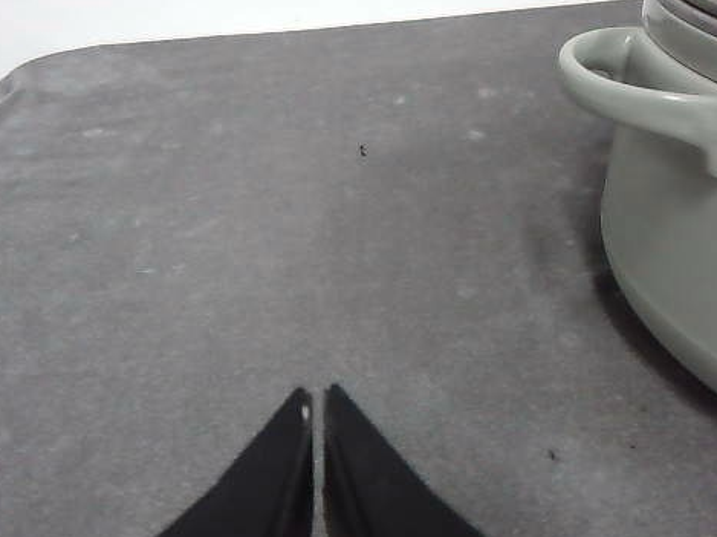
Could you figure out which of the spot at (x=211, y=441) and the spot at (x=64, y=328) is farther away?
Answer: the spot at (x=64, y=328)
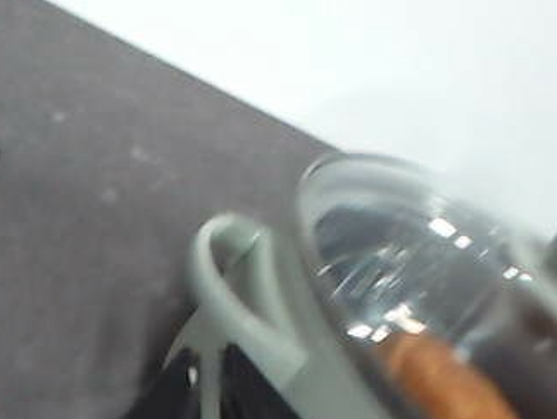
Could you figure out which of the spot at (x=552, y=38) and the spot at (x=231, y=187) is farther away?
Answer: the spot at (x=552, y=38)
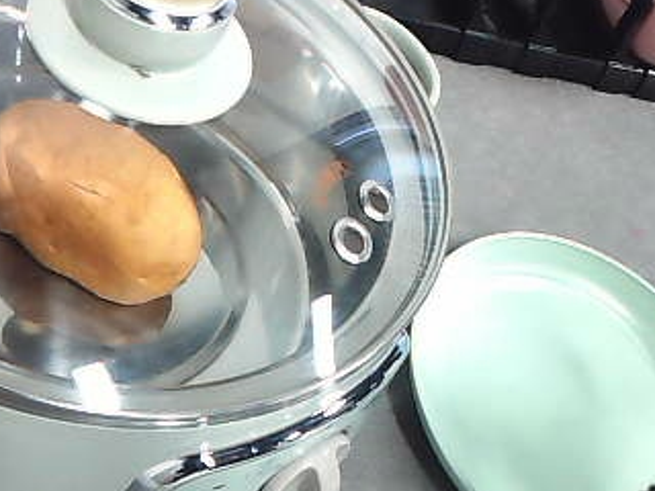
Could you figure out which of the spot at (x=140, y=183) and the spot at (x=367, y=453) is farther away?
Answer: the spot at (x=367, y=453)
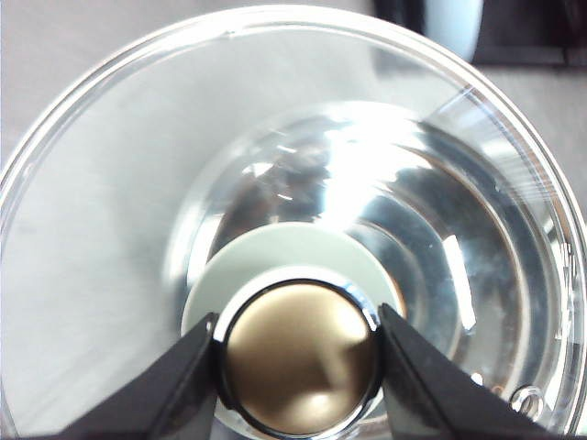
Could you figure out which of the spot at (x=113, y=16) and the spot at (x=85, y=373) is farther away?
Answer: the spot at (x=113, y=16)
